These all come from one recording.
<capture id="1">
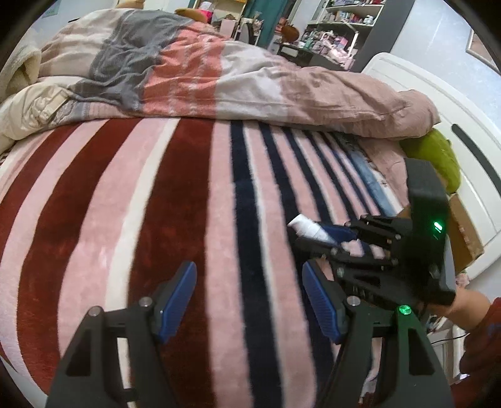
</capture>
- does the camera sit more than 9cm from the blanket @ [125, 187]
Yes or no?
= yes
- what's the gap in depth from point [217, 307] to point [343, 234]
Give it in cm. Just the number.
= 4.2
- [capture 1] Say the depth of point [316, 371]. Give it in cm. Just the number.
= 14.0
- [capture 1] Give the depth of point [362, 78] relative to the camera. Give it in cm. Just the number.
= 42.5
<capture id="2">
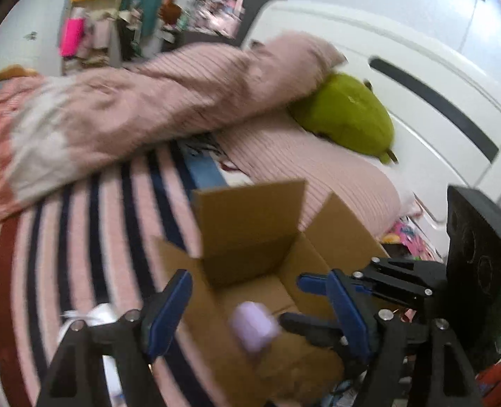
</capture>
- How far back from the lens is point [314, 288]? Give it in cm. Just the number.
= 16.0
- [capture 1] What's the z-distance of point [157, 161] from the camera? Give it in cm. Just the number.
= 24.6
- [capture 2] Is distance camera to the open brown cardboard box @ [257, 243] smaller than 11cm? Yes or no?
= no
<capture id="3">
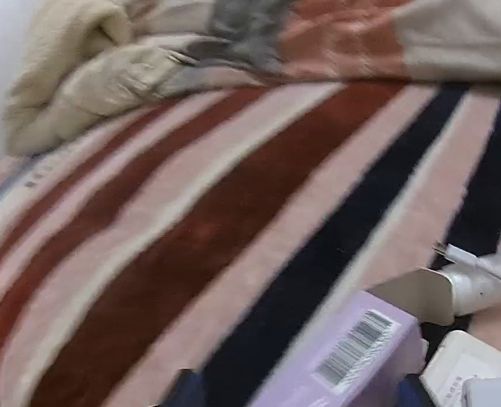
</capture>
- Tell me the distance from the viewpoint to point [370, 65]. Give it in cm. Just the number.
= 37.1
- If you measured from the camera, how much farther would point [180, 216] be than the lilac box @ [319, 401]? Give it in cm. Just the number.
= 16.9
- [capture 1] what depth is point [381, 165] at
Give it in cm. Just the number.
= 50.8
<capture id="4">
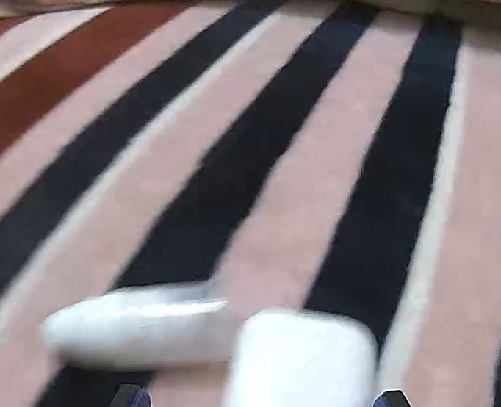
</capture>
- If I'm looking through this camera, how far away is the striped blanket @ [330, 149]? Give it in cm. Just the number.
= 20.4
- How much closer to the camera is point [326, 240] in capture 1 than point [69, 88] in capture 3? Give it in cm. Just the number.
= 33.6
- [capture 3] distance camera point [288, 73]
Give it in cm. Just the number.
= 43.4
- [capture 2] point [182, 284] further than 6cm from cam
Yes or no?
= yes
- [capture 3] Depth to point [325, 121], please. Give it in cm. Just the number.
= 31.9
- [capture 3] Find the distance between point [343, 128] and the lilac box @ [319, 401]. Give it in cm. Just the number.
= 25.0
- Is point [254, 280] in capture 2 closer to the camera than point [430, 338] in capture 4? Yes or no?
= no
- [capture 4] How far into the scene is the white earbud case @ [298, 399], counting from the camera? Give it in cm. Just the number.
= 11.3
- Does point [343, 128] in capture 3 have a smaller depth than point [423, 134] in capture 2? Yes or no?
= yes
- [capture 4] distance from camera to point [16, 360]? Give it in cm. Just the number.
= 13.6
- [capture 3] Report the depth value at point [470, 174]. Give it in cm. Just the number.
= 20.9
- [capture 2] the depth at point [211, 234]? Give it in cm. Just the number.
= 20.2
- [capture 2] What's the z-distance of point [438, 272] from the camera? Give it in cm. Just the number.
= 12.4
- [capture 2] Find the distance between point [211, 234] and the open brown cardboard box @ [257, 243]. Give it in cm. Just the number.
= 6.5
